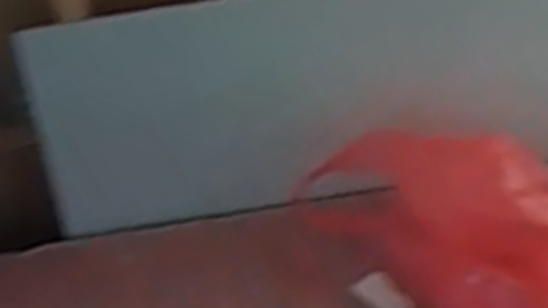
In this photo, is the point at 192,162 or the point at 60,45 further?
the point at 192,162

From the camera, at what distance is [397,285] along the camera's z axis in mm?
1456

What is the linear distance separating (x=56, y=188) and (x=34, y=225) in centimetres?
6.2

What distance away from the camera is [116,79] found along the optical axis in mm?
1389

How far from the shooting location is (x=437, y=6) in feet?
4.655

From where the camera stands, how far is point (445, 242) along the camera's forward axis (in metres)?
1.400

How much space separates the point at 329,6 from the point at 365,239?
336 mm

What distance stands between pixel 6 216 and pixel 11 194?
0.035 meters

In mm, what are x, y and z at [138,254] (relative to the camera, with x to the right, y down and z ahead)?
(-192, 143, 1508)

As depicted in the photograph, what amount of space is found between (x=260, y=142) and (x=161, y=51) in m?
0.215

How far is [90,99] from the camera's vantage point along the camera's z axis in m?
1.405

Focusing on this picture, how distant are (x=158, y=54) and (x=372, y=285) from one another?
424mm

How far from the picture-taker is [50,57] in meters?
1.345

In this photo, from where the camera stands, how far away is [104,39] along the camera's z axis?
133.2 cm

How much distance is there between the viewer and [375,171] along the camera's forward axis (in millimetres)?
1483

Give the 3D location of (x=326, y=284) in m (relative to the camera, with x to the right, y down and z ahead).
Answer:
(0.071, 0.178, 1.472)

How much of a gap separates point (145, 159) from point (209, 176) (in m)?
0.094

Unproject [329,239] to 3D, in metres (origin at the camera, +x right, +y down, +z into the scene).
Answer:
(0.078, 0.120, 1.519)

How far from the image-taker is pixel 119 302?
4.761ft
